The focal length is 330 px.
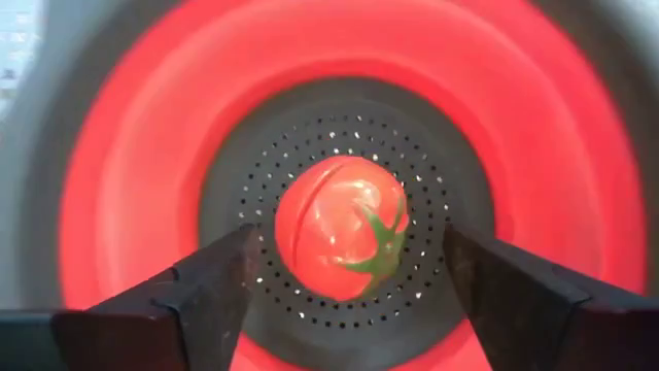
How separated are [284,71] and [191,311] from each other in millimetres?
109

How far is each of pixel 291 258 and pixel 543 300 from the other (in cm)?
9.1

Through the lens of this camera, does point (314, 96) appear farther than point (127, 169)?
Yes

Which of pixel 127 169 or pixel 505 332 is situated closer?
pixel 505 332

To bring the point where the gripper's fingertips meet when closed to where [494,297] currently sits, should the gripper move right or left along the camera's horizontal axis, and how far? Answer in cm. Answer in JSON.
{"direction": "right", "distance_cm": 3.0}

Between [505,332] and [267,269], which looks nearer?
[505,332]

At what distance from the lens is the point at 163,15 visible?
4.48 inches

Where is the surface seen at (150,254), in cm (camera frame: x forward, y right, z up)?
(12.7, -6.7, -2.7)

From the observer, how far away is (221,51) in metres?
0.129

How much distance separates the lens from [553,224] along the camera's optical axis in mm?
122

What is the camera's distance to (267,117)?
15.2 centimetres

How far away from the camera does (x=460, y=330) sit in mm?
137

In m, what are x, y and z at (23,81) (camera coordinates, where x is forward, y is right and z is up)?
(0.096, -0.088, 0.030)

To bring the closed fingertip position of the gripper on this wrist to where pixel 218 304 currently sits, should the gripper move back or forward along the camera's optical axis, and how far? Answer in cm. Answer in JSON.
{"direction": "back", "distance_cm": 3.4}

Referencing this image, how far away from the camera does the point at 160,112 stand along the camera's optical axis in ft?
0.417

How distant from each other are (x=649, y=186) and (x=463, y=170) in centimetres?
6.0

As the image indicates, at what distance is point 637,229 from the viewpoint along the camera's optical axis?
4.02 inches

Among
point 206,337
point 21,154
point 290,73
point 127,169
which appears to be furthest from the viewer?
point 290,73

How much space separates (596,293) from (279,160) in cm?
11.9

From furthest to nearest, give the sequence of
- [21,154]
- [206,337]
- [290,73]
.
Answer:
[290,73] > [21,154] > [206,337]

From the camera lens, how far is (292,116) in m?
0.154

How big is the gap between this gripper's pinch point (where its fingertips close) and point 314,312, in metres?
0.052

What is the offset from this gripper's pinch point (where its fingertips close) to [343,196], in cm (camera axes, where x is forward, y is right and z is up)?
(3.2, -0.4, 1.4)

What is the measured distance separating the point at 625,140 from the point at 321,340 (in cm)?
13.0

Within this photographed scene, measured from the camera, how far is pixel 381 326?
0.142 meters

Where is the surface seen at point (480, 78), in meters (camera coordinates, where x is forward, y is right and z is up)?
(0.132, 0.061, 0.042)

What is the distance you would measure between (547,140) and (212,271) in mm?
122
